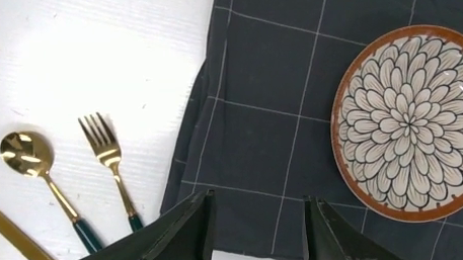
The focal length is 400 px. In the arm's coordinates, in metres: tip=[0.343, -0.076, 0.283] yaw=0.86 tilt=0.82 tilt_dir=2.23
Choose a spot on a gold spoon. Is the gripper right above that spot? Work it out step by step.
Gold spoon: at (25, 151)
Where the gripper would land: (212, 155)
Gap right in the picture ≈ -0.175 m
Gap up in the picture ≈ 0.004 m
Picture right, in the arm's axes = (cos(yaw), sin(yaw)) = (cos(0.86), sin(0.86)) = (0.652, 0.758)
Picture up, in the arm's axes = (-sin(yaw), cos(yaw)) = (-0.758, 0.652)
Move = gap right · picture right + gap up · picture up = -0.175 · (0.652, 0.758) + 0.004 · (-0.758, 0.652) = (-0.117, -0.130) m
New position = tip + move = (0.343, -0.076) + (-0.117, -0.130) = (0.226, -0.206) m
Length of the move = √((-0.117)² + (-0.130)²) = 0.175 m
Lined up (within 0.02 m)? 0.175 ≥ 0.02, so no
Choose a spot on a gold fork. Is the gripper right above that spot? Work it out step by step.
Gold fork: at (100, 136)
Where the gripper would land: (212, 155)
Gap right in the picture ≈ -0.109 m
Gap up in the picture ≈ 0.019 m
Picture right, in the arm's axes = (cos(yaw), sin(yaw)) = (cos(0.86), sin(0.86)) = (0.652, 0.758)
Picture up, in the arm's axes = (-sin(yaw), cos(yaw)) = (-0.758, 0.652)
Move = gap right · picture right + gap up · picture up = -0.109 · (0.652, 0.758) + 0.019 · (-0.758, 0.652) = (-0.085, -0.070) m
New position = tip + move = (0.343, -0.076) + (-0.085, -0.070) = (0.258, -0.146) m
Length of the move = √((-0.085)² + (-0.070)²) = 0.110 m
Lined up (within 0.02 m)? 0.110 ≥ 0.02, so no
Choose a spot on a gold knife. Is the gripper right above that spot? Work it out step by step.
Gold knife: at (19, 239)
Where the gripper would land: (212, 155)
Gap right in the picture ≈ -0.188 m
Gap up in the picture ≈ -0.082 m
Picture right, in the arm's axes = (cos(yaw), sin(yaw)) = (cos(0.86), sin(0.86)) = (0.652, 0.758)
Picture up, in the arm's axes = (-sin(yaw), cos(yaw)) = (-0.758, 0.652)
Move = gap right · picture right + gap up · picture up = -0.188 · (0.652, 0.758) + (-0.082) · (-0.758, 0.652) = (-0.060, -0.196) m
New position = tip + move = (0.343, -0.076) + (-0.060, -0.196) = (0.283, -0.272) m
Length of the move = √((-0.060)² + (-0.196)²) = 0.205 m
Lined up (within 0.02 m)? 0.205 ≥ 0.02, so no
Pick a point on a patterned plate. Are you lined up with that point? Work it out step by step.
Patterned plate: at (419, 115)
Where the gripper would land: (212, 155)
Gap right in the picture ≈ 0.229 m
Gap up in the picture ≈ 0.042 m
Picture right, in the arm's axes = (cos(yaw), sin(yaw)) = (cos(0.86), sin(0.86)) = (0.652, 0.758)
Picture up, in the arm's axes = (-sin(yaw), cos(yaw)) = (-0.758, 0.652)
Move = gap right · picture right + gap up · picture up = 0.229 · (0.652, 0.758) + 0.042 · (-0.758, 0.652) = (0.117, 0.201) m
New position = tip + move = (0.343, -0.076) + (0.117, 0.201) = (0.460, 0.125) m
Length of the move = √(0.117² + 0.201²) = 0.233 m
Lined up (within 0.02 m)? 0.233 ≥ 0.02, so no
